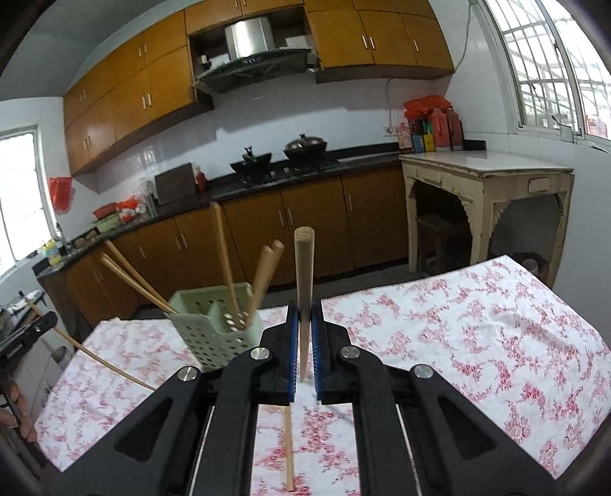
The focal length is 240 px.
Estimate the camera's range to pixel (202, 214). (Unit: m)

1.437 metres

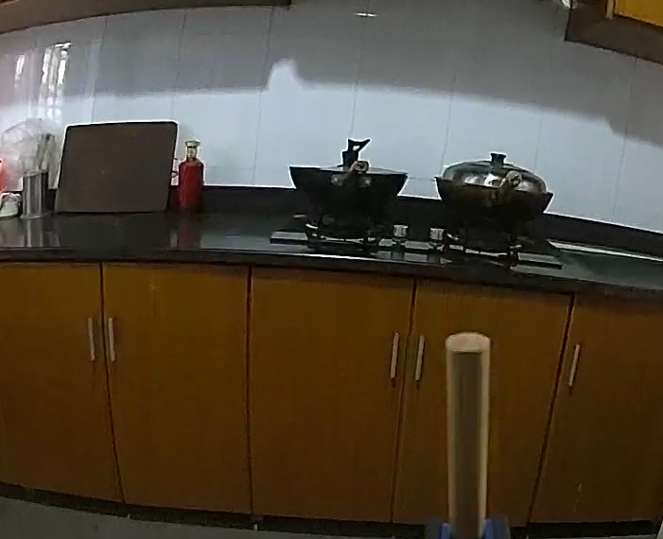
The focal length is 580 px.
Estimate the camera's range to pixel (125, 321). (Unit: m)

1.377 metres

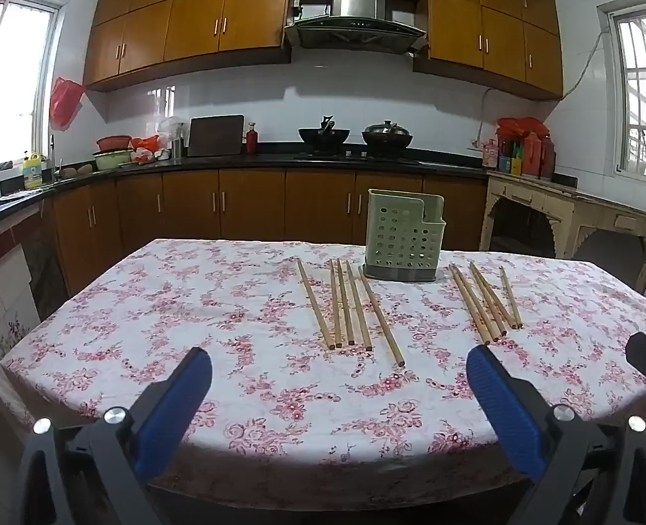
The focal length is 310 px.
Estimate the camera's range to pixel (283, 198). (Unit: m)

1.662 metres

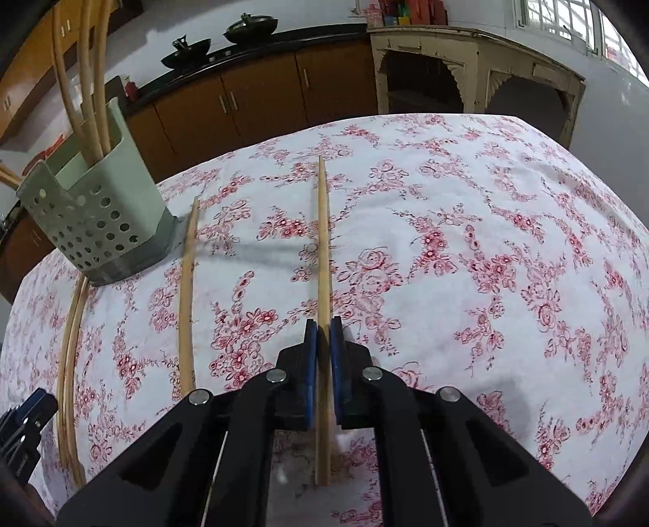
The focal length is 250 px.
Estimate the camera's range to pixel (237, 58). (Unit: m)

0.849 metres

